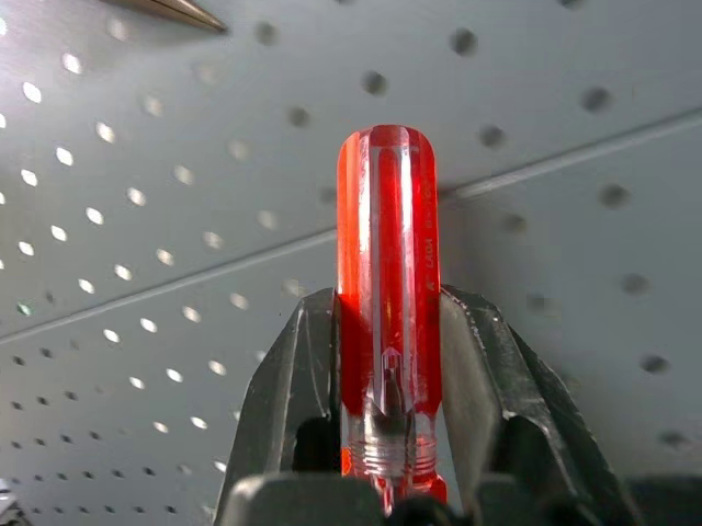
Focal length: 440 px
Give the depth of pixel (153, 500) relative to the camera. Around 21.6cm.
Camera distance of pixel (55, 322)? Around 19.7cm.
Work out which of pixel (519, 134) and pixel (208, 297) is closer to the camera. Pixel (519, 134).
